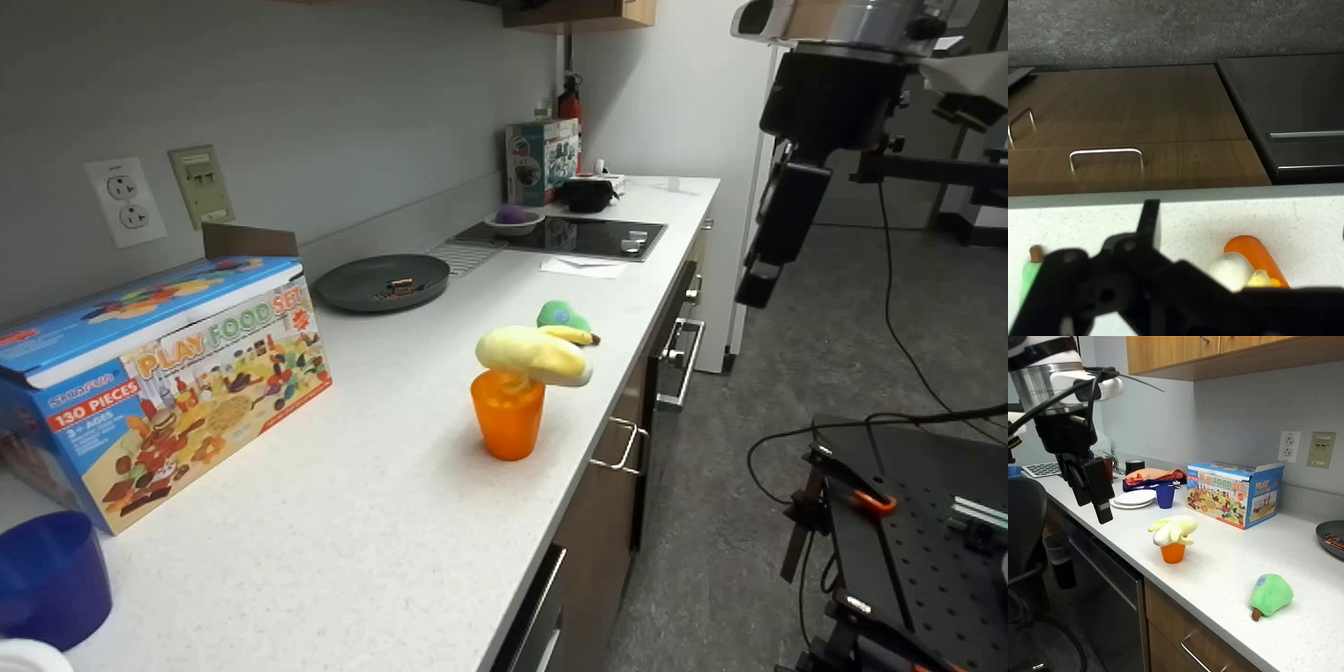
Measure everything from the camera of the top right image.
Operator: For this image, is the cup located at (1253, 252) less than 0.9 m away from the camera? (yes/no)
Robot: Yes.
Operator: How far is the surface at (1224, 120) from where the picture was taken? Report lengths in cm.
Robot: Approx. 64.7 cm.
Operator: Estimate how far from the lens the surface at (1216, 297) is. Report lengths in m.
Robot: Approx. 0.085 m.
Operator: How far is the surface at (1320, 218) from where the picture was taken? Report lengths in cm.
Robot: Approx. 40.9 cm.
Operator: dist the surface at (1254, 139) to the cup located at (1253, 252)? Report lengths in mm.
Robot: Approx. 233 mm.
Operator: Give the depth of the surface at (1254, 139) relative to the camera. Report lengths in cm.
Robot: Approx. 56.5 cm.
